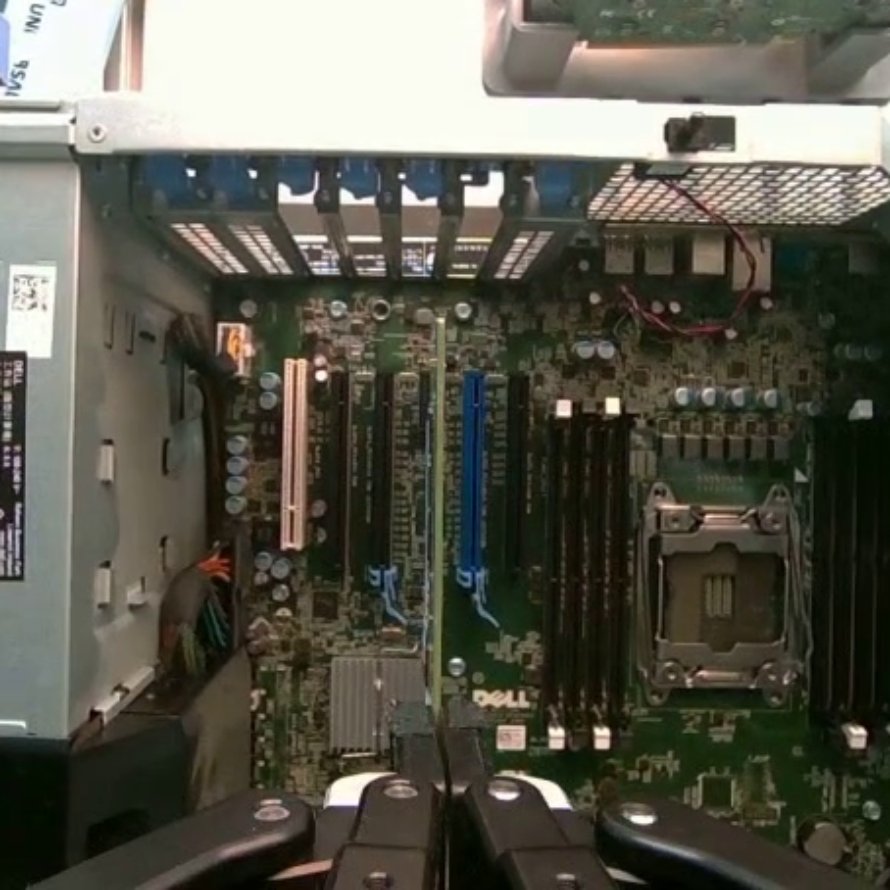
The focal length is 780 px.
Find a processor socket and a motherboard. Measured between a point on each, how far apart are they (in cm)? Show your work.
Processor socket: pixel (722, 587), depth ≈ 35.6 cm
Motherboard: pixel (591, 502), depth ≈ 35.7 cm
Difference in the image plane ≈ 7.3 cm
Depth difference = 35.7 − 35.6 = 0.1 cm
Distance = √(difference in the image plane² + depth difference²) = √(7.3² + 0.1²) = 7.3 cm
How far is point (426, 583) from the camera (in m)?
0.356
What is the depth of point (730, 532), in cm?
35.2
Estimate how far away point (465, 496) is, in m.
0.352
